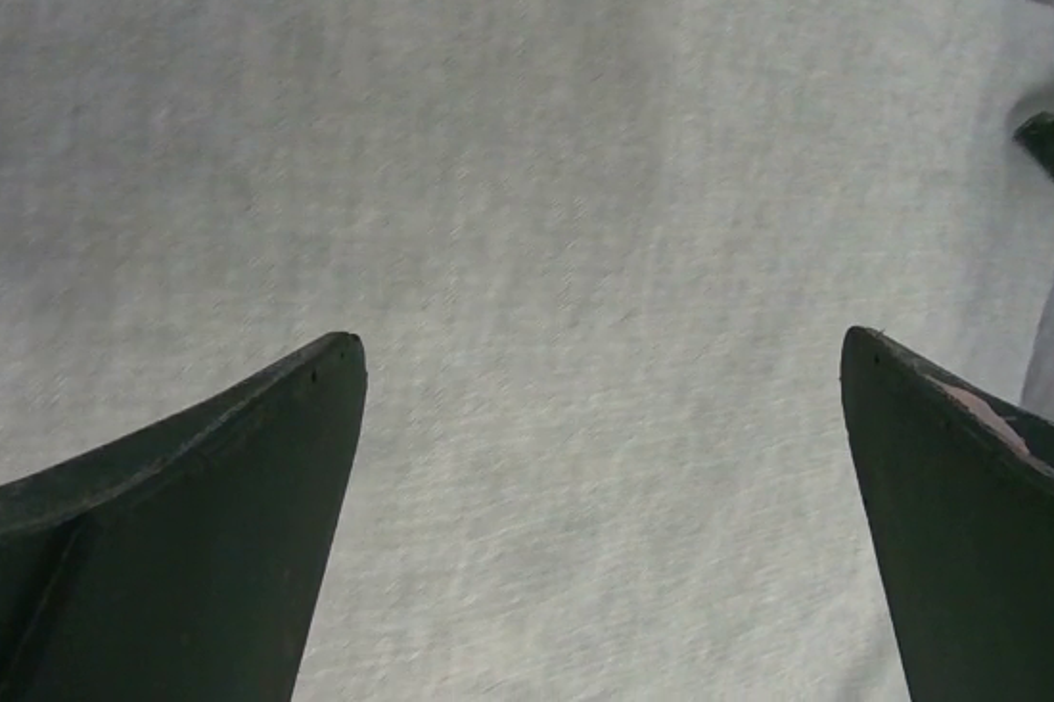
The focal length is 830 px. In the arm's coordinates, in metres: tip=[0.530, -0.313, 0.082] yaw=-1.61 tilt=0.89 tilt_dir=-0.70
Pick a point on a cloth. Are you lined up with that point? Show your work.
Cloth: pixel (271, 68)
Spot straight below the gripper: (446, 279)
Error right in the image ≈ -0.036 m
Error up in the image ≈ 0.050 m
Image right, in the arm's axes = (cos(yaw), sin(yaw)) = (cos(-1.61), sin(-1.61)) = (-0.039, -0.999)
Image up, in the arm's axes = (-sin(yaw), cos(yaw)) = (0.999, -0.039)
Move = error right × image right + error up × image up = -0.036 × (-0.039, -0.999) + 0.050 × (0.999, -0.039) = (0.051, 0.034) m
Goal = tip + move = (0.530, -0.313) + (0.051, 0.034) = (0.581, -0.279) m
Length of the move = √(0.051² + 0.034²) = 0.061 m
Lined up (within 0.02 m)? 0.061 ≥ 0.02, so no
